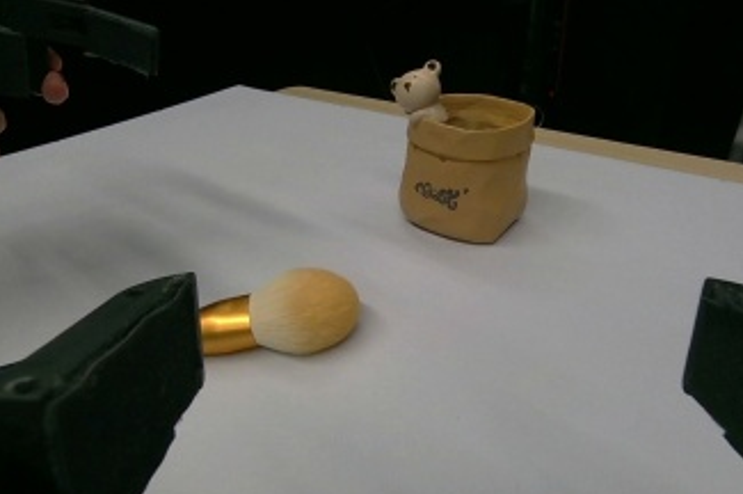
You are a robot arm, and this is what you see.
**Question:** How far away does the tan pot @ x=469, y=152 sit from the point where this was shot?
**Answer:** Approximately 28.7 cm

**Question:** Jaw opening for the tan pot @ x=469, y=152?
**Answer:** Approximately 7.4 cm

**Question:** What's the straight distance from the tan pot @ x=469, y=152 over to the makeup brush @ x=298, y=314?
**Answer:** Approximately 13.5 cm

